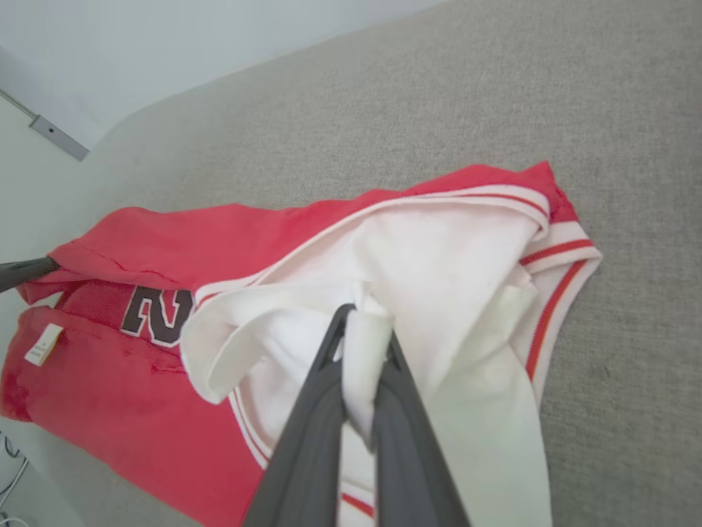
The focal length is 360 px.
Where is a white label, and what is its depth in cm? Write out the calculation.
Location: (36, 356)
Edges: (32, 362), (56, 325)
Apparent size = sqrt((56 - 32)^2 + (362 - 325)^2) = 44 px
Physical size: about 3.2 cm
Distance = focal length * physical size / apparent size = 360 * 3.2 / 44 = 26.2 cm
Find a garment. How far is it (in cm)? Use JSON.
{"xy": [111, 392], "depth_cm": 21.9}
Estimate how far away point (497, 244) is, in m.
0.123
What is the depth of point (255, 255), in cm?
19.5
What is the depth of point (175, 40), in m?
0.767
